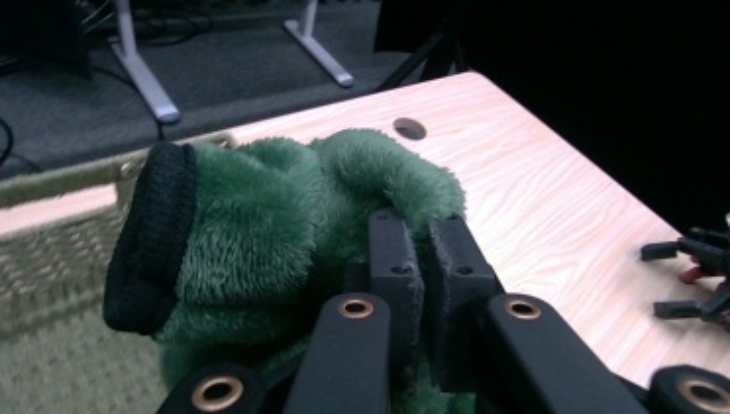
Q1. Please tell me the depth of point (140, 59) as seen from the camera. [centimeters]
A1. It's 151.4 centimeters away.

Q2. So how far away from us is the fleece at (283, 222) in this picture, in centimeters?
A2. Roughly 10.4 centimeters from the viewpoint.

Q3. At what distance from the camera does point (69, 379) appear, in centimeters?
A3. Its depth is about 29.3 centimeters.

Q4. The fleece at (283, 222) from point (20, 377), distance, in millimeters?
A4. I'd say 301 millimeters.

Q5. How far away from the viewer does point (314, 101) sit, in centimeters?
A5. 167.3 centimeters from the camera.

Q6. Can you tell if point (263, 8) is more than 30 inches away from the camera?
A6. Yes.

